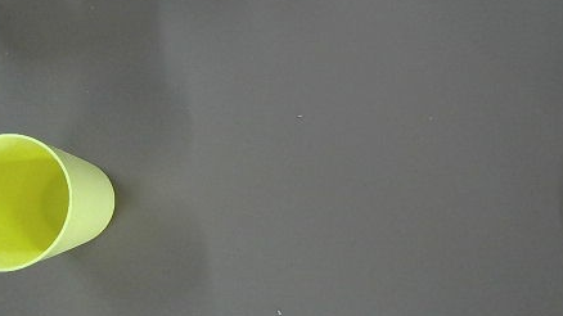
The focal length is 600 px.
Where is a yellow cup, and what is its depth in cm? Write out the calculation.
Pixel: (16, 202)
Edge pixels: (30, 136), (30, 265)
Apparent span = 265 − 136 = 129 px
Actual span ≈ 7.5 cm
Depth = focal length × actual span ÷ apparent span = 600 × 7.5 ÷ 129 = 34.9 cm
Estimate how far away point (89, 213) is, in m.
0.359
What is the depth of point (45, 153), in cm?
37.7
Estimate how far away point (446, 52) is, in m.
0.413
